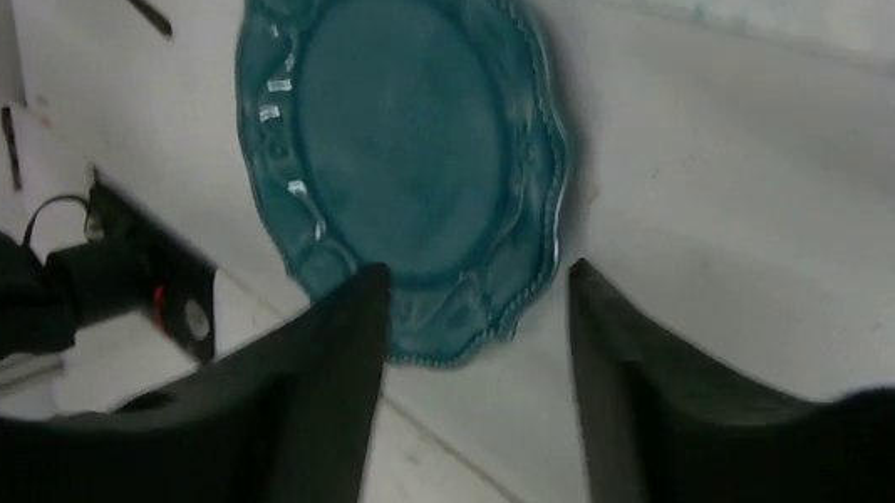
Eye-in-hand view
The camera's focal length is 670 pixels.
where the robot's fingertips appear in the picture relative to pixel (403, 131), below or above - Below.
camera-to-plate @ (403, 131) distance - 29.0 centimetres.
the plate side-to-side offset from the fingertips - Left 3.7 centimetres.
